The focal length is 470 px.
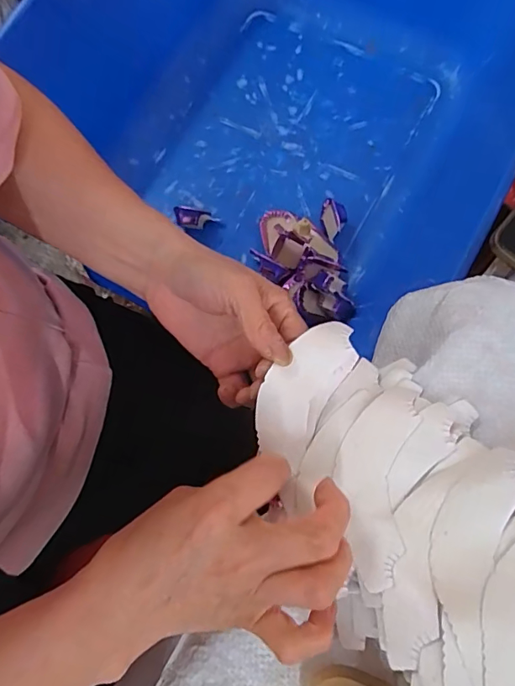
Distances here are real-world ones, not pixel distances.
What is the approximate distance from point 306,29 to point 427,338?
57.8 centimetres

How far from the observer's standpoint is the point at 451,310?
31.1 cm

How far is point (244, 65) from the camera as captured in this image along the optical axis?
690mm

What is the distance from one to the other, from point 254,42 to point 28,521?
68.0 centimetres

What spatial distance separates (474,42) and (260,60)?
280 millimetres

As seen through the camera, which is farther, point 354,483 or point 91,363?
point 91,363

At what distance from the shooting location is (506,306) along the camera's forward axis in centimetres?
30.2

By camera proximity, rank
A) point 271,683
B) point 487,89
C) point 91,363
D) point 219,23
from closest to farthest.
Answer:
point 271,683, point 91,363, point 487,89, point 219,23

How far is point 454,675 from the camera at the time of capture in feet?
0.66

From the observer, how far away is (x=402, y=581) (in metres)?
0.23

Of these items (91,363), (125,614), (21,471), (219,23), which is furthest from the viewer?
(219,23)

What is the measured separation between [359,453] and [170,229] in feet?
0.60

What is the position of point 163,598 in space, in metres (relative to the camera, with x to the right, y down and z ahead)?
(-0.044, 0.121, 0.215)

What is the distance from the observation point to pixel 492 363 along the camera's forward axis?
0.29 meters

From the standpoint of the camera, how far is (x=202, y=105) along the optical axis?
0.68 meters

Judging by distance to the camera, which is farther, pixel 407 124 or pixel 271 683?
pixel 407 124

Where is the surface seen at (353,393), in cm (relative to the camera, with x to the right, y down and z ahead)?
(6.0, 3.3, 29.0)

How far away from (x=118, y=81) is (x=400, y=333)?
0.55m

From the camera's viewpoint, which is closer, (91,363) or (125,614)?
(125,614)

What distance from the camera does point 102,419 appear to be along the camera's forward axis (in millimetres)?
385

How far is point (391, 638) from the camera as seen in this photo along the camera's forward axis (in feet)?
0.73

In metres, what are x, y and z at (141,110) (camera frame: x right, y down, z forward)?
(-0.156, -0.312, 0.672)

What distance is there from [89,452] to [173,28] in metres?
0.59
